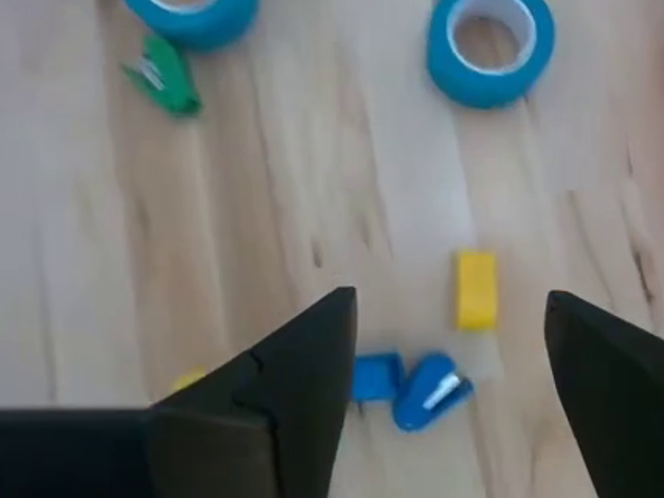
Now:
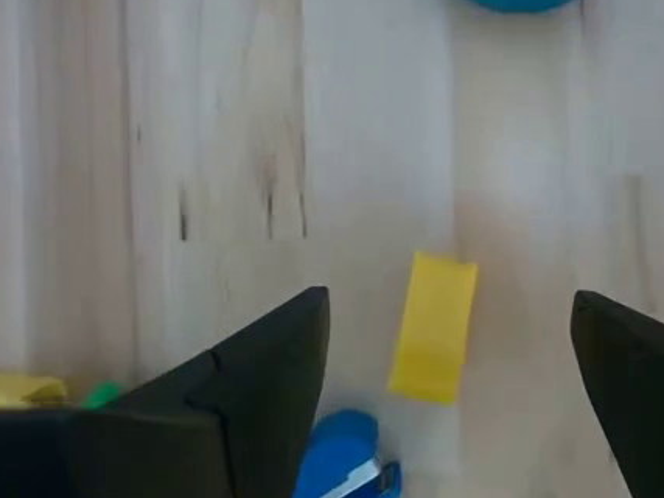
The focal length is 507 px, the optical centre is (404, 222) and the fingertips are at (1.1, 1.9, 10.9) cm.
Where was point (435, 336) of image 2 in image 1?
[478, 295]
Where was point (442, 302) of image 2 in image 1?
[478, 276]
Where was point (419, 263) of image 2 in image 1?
[462, 257]
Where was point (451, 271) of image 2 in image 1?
[480, 258]
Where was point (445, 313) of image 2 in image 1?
[482, 281]
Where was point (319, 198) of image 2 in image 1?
[396, 234]
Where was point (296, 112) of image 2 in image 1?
[374, 185]
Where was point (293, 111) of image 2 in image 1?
[372, 185]
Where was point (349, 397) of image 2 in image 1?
[431, 344]
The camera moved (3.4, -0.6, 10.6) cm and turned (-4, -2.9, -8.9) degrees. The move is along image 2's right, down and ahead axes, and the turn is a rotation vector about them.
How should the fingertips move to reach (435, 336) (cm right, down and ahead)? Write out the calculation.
Match in image 1: (478, 295)
Lens distortion: small
With the camera's turn undone = (478, 295) rotated by (4, 2.9, 8.9) degrees = (494, 272)
Shift in y = 272 - 336 = -64 px
Pixels from centre = 272 - 222 = 50 px
Depth = (focal length × move down - pixels from centre × move ahead) / shift = (507 × (-0.6) - 50 × 10.6) / (-64) = (-304.2 - 530) / (-64) = -834.2 / (-64) = 13.0 cm
Right of the camera = (x - centre x) × depth / focal length = (435 - 404) × 13.0 / 507 = 0.8 cm
Down from the camera = (y - centre y) × depth / focal length = (336 - 222) × 13.0 / 507 = 2.9 cm
From the fingertips = (right, down, depth) - fingertips = (0.8, 2.9, 13.0) - (1.1, 1.9, 10.9) = (-0.3, 1.0, 2.1) cm
Is that point where the fingertips would close? no
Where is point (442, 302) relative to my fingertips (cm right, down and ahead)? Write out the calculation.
Match in image 1: (478, 276)
Lens distortion: small
With the camera's turn undone = (478, 276) rotated by (4, 2.9, 8.9) degrees = (497, 254)
Shift in x = 497 - 442 = 55 px
Pixels from centre = 497 - 404 = 93 px
Depth = (focal length × move right - pixels from centre × move ahead) / shift = (507 × 3.4 - 93 × 10.6) / 55 = (1723.8 - 985.8) / 55 = 738 / 55 = 13.4 cm
Right of the camera = (x - centre x) × depth / focal length = (442 - 404) × 13.4 / 507 = 1.0 cm
Down from the camera = (y - centre y) × depth / focal length = (302 - 222) × 13.4 / 507 = 2.1 cm
From the fingertips = (right, down, depth) - fingertips = (1.0, 2.1, 13.4) - (1.1, 1.9, 10.9) = (-0.1, 0.2, 2.5) cm
Is that point where the fingertips would close? no
